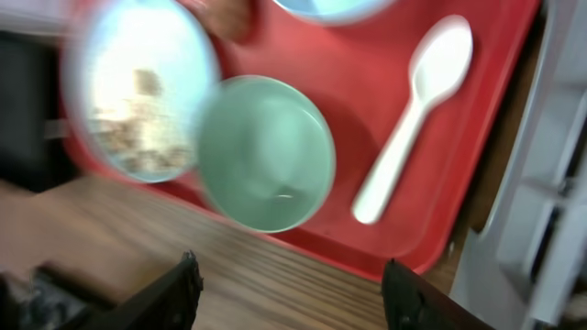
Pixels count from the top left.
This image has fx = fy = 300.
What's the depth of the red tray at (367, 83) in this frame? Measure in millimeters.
Around 233 mm.
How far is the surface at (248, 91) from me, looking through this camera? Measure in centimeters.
The surface at (248, 91) sits about 23.2 cm away.
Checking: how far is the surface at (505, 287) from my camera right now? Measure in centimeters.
16.3 cm or so.
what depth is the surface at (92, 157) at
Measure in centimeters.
34.3 cm.
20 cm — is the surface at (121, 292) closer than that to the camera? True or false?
false
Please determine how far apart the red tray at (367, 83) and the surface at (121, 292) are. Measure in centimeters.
~38.6 cm
